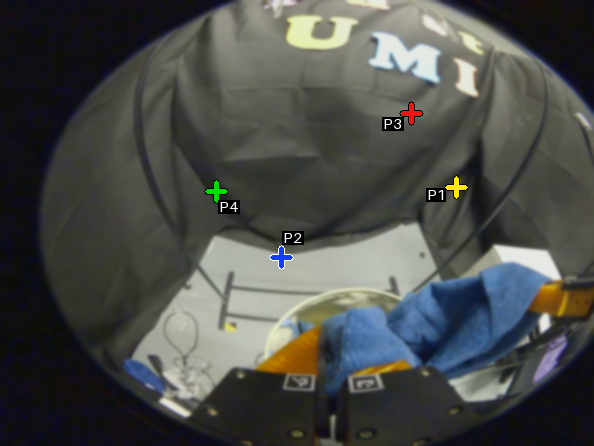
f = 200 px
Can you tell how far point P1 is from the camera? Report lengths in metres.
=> 0.901 m, roughly.
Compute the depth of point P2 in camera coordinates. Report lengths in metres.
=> I'd say 1.056 m.
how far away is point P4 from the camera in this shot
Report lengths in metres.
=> Close to 0.947 m.
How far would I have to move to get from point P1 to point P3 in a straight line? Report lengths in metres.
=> Looks like 0.646 m.
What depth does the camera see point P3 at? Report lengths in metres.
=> Point P3 sits about 0.610 m away.
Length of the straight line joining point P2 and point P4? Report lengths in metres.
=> Around 0.525 m.
